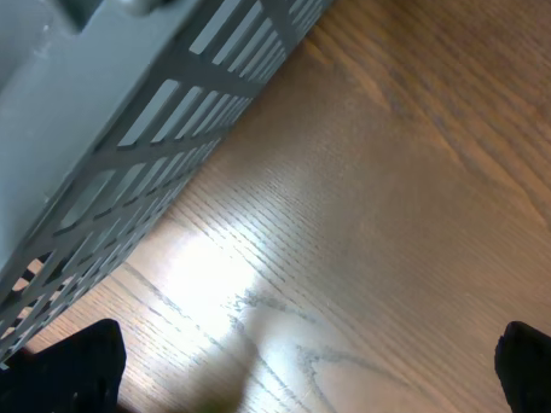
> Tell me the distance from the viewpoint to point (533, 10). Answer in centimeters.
28.2 centimeters
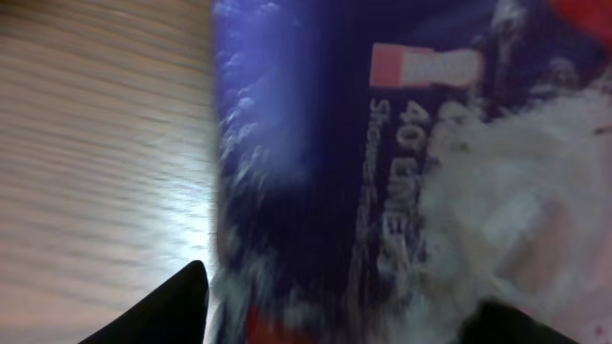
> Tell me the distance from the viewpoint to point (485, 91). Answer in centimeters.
9.6 centimeters
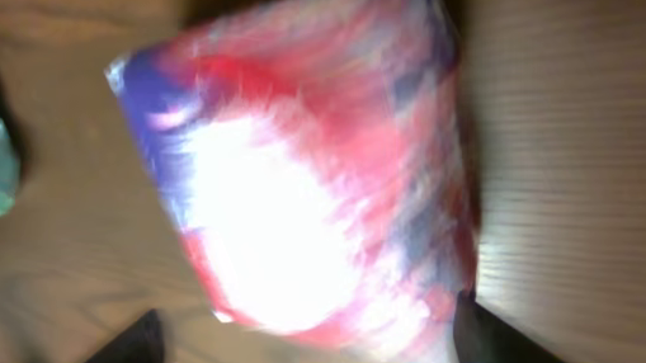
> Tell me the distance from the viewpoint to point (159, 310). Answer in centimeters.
30.8 centimeters
